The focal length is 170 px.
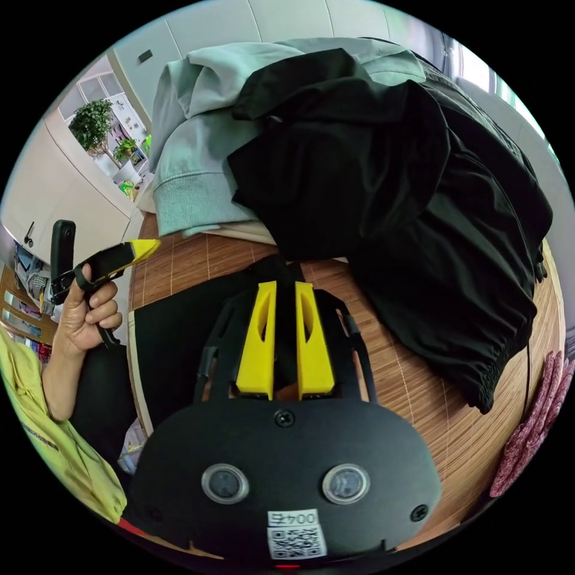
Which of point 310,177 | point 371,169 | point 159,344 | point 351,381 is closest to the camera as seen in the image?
point 351,381

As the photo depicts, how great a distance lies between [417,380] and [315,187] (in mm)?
205

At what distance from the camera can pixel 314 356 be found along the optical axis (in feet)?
0.228

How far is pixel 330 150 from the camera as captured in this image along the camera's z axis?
3.92 inches

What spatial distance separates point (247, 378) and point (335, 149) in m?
0.156

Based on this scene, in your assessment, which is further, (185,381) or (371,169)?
(185,381)

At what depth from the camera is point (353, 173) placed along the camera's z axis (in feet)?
0.335

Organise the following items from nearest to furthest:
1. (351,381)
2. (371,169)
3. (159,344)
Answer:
(351,381)
(371,169)
(159,344)

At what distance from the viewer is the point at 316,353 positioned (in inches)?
2.78

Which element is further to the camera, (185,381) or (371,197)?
(185,381)

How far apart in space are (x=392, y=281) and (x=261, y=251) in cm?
14.1

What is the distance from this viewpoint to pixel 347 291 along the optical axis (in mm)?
162

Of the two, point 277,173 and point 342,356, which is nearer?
point 342,356

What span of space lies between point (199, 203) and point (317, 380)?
0.615ft

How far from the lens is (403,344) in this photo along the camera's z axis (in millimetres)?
133

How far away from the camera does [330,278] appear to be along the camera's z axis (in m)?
0.168

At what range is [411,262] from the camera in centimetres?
11.9

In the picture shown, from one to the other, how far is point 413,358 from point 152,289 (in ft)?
1.074

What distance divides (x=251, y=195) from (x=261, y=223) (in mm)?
34

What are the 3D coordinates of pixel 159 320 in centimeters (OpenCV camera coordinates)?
(-15.1, 3.6, 16.3)

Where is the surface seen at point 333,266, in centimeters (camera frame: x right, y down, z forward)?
(5.0, -2.4, 17.2)

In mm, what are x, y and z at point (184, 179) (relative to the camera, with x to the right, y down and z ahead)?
(-105, -114, 131)

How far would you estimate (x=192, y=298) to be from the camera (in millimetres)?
169
